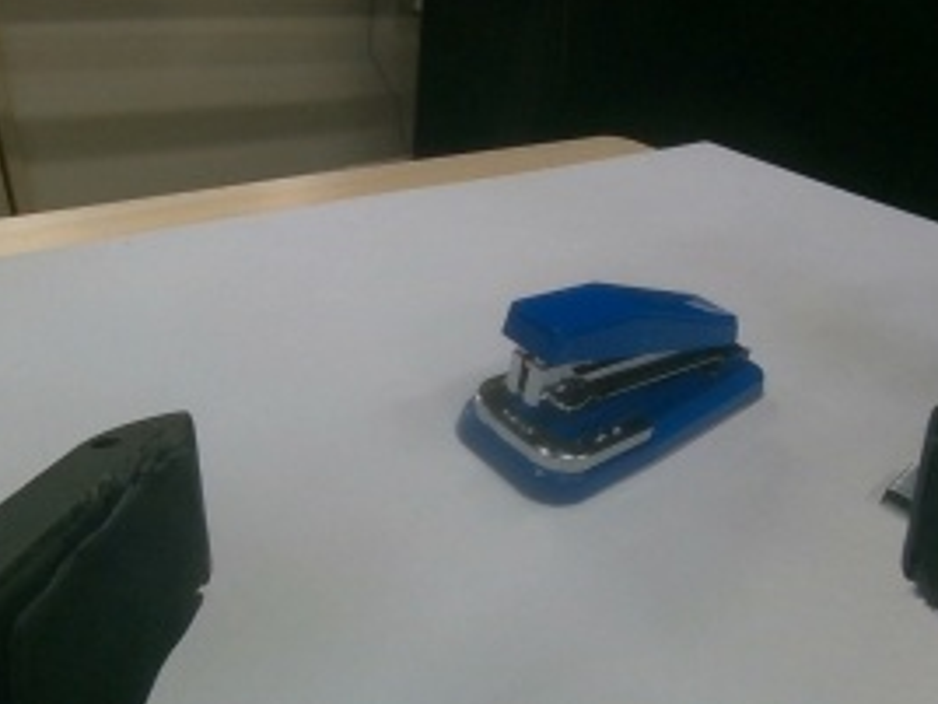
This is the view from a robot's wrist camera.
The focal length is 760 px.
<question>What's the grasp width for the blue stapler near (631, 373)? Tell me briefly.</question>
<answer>Edge to edge, the blue stapler near (631, 373) spans 7 cm.</answer>
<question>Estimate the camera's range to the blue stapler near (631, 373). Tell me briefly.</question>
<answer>The depth of the blue stapler near (631, 373) is 28 cm.</answer>
